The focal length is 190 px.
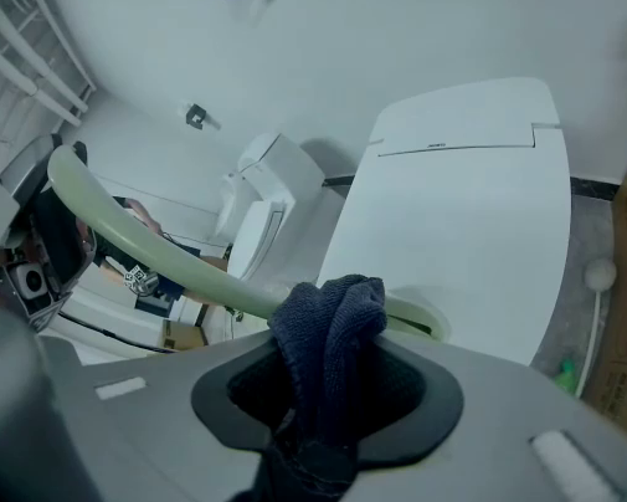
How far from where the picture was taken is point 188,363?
0.06 meters

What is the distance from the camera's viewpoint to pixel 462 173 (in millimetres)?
230

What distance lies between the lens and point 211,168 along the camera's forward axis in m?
2.03

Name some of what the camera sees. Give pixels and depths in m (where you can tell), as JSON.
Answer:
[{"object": "pale green toilet brush", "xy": [142, 236]}, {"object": "toilet lid", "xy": [463, 196], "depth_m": 0.223}]

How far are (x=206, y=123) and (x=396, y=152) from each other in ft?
5.19

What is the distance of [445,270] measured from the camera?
0.729 feet

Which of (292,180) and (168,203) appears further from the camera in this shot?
(168,203)

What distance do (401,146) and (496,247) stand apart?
0.28 meters

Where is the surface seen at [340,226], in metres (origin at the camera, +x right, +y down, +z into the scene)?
(0.060, -0.053, 0.408)

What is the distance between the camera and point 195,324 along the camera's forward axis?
247.9 centimetres

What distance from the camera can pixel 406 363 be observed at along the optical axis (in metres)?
0.06

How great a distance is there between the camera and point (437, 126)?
279mm

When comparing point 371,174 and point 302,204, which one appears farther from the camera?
point 302,204

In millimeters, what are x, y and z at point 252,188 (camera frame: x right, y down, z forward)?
(-596, -599, 1716)

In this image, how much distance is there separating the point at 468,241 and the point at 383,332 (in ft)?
0.70

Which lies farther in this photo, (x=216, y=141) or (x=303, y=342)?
(x=216, y=141)

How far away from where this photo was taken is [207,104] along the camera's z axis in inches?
37.00

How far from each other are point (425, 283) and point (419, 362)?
0.693ft
